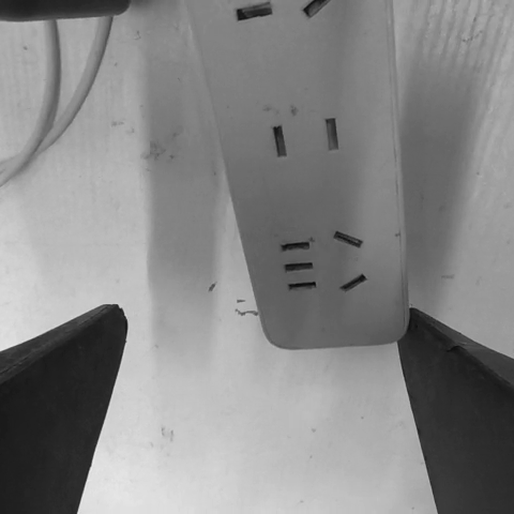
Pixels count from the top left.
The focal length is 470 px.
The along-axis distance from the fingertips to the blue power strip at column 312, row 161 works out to 1.0 centimetres.
